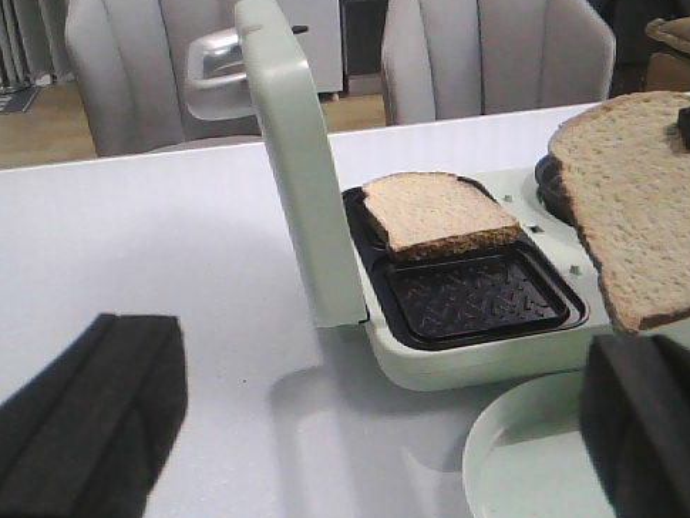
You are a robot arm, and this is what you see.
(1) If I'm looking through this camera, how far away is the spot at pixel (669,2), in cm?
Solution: ~200.7 cm
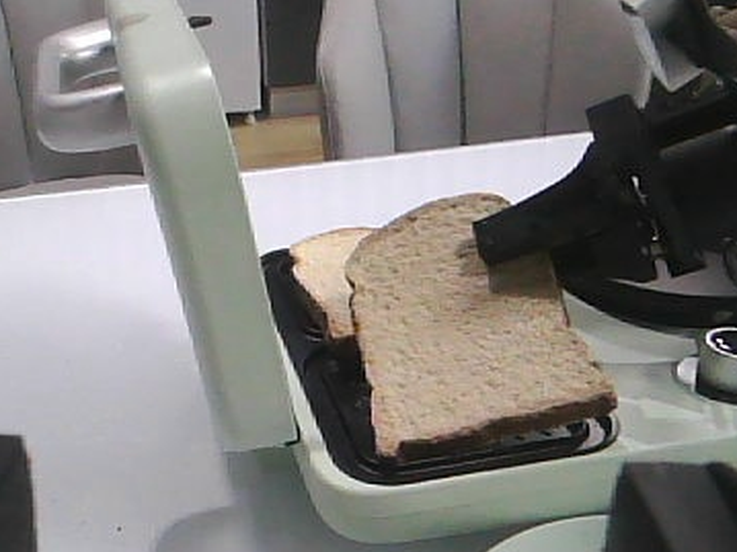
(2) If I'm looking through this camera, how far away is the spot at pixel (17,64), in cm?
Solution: ~165.2 cm
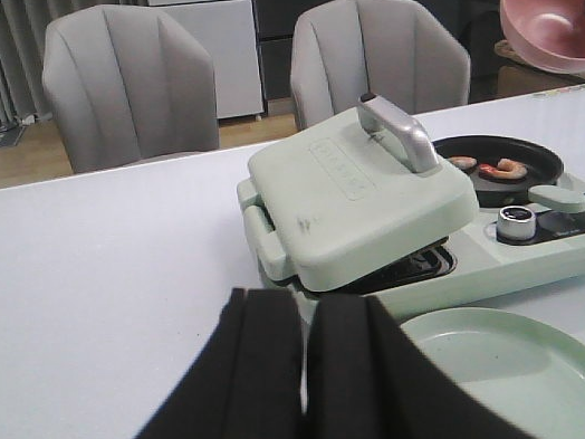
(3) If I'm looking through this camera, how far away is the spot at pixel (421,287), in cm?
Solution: ~46.1 cm
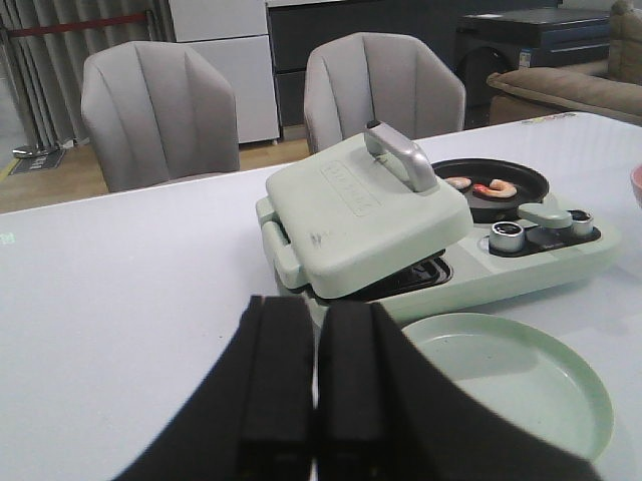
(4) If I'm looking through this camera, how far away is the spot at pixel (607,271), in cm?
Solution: ~56.9 cm
